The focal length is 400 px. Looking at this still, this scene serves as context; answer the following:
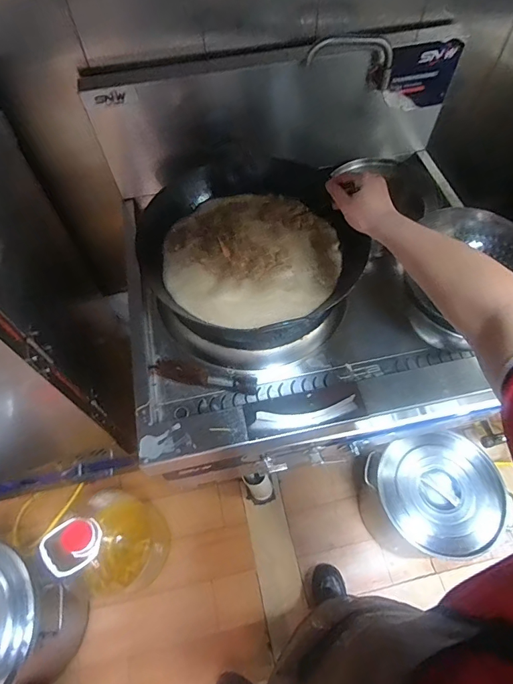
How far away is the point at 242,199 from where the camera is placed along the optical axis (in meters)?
0.958

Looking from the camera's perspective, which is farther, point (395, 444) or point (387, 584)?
point (387, 584)

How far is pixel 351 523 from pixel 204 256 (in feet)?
3.752

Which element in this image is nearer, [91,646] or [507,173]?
[91,646]

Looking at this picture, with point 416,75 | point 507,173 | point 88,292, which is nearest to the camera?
point 416,75

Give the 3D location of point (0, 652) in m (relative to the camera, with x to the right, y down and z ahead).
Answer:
(-0.614, 0.745, 0.951)

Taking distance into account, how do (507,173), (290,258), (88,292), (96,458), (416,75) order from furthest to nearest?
(507,173)
(96,458)
(88,292)
(416,75)
(290,258)

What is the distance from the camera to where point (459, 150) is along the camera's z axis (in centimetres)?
166.6

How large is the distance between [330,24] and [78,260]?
34.55 inches

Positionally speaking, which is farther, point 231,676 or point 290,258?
point 231,676

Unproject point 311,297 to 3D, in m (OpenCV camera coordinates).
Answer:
(0.113, -0.091, 0.814)

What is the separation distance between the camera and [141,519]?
1205 mm

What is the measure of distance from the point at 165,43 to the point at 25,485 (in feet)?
4.510

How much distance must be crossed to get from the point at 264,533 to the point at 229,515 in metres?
0.145

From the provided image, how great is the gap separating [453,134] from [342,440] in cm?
140.8

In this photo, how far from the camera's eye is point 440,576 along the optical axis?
1.366m

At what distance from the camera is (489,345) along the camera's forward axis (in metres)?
0.399

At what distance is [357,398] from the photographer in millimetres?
801

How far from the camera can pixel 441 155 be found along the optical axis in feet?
5.737

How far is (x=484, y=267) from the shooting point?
42.6 centimetres

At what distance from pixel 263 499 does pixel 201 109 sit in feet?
4.610

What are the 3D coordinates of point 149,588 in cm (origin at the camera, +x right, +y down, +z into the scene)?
(-35.9, 83.0, 133.4)

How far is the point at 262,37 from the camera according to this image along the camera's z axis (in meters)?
0.932
